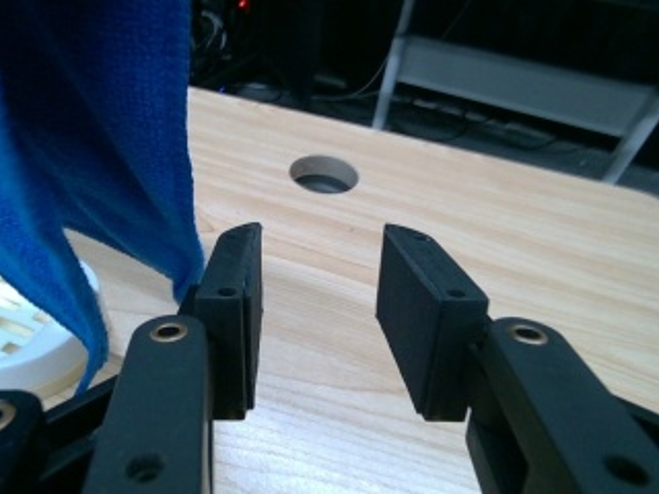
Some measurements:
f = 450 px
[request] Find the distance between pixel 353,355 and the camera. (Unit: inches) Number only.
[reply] 8.4
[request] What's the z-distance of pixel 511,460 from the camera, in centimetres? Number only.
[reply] 6.8
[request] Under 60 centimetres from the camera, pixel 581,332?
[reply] yes
